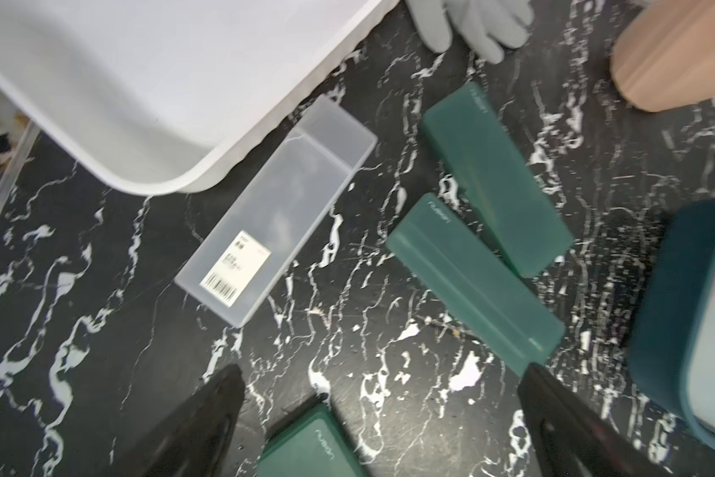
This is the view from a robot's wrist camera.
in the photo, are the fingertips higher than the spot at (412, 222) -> No
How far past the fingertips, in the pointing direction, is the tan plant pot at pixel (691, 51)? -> 237 mm
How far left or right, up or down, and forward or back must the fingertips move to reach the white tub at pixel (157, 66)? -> Left 224 mm; up 87 mm; forward 252 mm
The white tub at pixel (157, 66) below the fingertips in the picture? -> No
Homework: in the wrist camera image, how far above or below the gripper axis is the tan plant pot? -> Up 98 mm
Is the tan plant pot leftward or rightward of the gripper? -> Right
